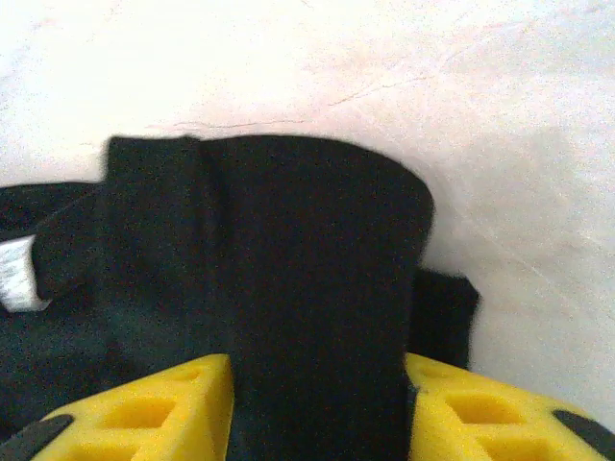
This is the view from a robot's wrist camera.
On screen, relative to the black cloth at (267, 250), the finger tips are lower.
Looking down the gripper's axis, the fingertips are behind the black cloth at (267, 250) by 0.02 metres.
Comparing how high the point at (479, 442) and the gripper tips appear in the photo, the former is lower.
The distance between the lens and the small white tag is 0.15 metres.
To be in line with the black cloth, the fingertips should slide 0.01 metres left.
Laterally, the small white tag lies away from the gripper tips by 0.12 metres left.
